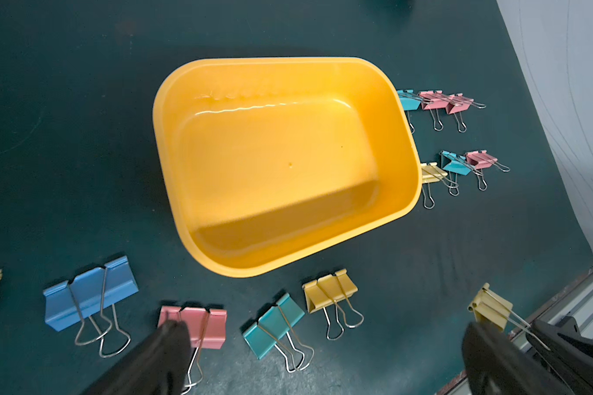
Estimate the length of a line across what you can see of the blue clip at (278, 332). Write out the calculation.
Physical span ≈ 6.6 cm
Opposite edges: (262, 314), (308, 366)
Apparent span = √((308 − 262)² + (366 − 314)²) = 69 px
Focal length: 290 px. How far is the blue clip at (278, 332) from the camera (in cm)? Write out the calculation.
Depth = focal length × physical span ÷ apparent span = 290 × 6.6 ÷ 69 = 27.7 cm
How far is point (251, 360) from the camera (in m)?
0.256
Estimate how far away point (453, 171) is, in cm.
43.5
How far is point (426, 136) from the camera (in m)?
0.429
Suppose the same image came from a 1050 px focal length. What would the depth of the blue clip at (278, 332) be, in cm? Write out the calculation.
Depth = focal length × physical span ÷ apparent span = 1050 × 6.6 ÷ 69 = 100.4 cm
